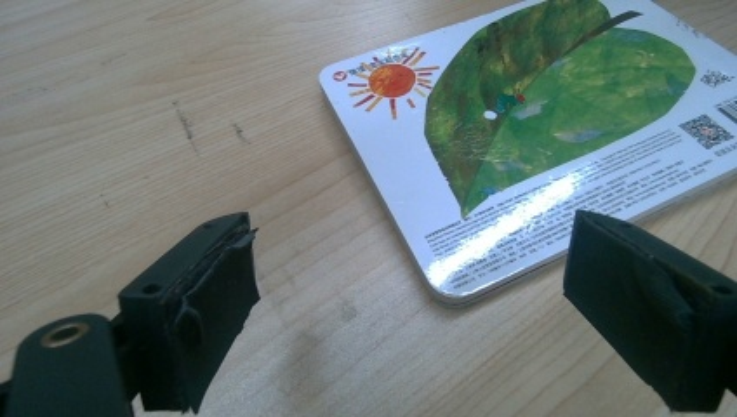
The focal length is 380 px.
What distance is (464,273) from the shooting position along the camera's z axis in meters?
0.130

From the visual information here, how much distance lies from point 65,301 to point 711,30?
1.119ft

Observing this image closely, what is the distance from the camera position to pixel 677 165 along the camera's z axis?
14.8cm

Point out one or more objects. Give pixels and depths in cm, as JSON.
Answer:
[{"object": "book", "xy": [522, 131], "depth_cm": 15.9}]

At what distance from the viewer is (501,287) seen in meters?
0.137

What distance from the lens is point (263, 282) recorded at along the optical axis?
0.461 feet

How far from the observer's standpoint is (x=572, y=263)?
89 mm

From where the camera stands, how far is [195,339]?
0.225ft

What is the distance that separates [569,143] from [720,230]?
6.6 cm

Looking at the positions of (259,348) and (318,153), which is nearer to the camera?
(259,348)

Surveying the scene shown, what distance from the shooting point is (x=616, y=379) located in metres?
0.121

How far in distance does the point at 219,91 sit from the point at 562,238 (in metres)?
0.174

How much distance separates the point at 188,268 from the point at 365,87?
13.1 centimetres

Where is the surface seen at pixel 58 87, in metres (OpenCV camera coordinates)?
(-0.165, -0.064, 0.199)

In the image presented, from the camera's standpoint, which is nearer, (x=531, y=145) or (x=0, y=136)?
(x=531, y=145)

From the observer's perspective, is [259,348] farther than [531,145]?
No

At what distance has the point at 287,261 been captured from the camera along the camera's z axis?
145 millimetres

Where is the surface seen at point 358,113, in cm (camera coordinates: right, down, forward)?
(-0.4, -4.2, 16.9)
